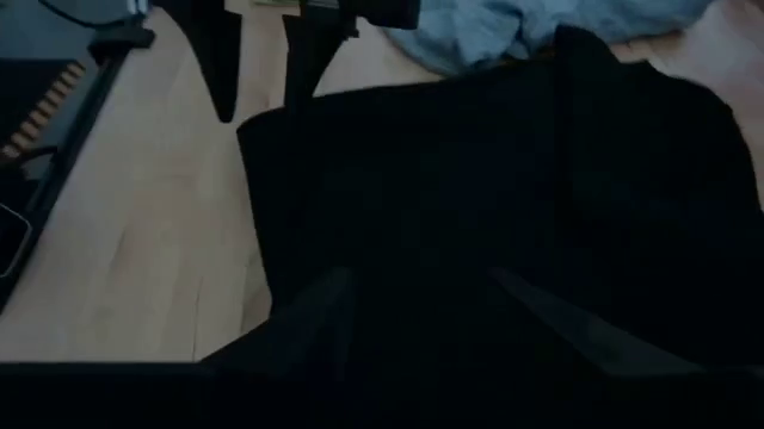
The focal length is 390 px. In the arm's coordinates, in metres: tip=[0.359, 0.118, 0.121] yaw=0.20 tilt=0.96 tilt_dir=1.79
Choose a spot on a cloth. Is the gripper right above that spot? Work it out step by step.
Cloth: pixel (475, 31)
Spot straight below the gripper: (408, 380)
Error right in the picture ≈ 0.070 m
Error up in the picture ≈ 0.288 m
Picture right, in the arm's axes = (cos(yaw), sin(yaw)) = (cos(0.20), sin(0.20)) = (0.980, 0.199)
Picture up, in the arm's axes = (-sin(yaw), cos(yaw)) = (-0.199, 0.980)
Move = error right × picture right + error up × picture up = 0.070 × (0.980, 0.199) + 0.288 × (-0.199, 0.980) = (0.011, 0.296) m
Target = tip + move = (0.359, 0.118) + (0.011, 0.296) = (0.370, 0.414) m
Distance to move = √(0.011² + 0.296²) = 0.296 m
Lined up (within 0.02 m)? 0.296 ≥ 0.02, so no
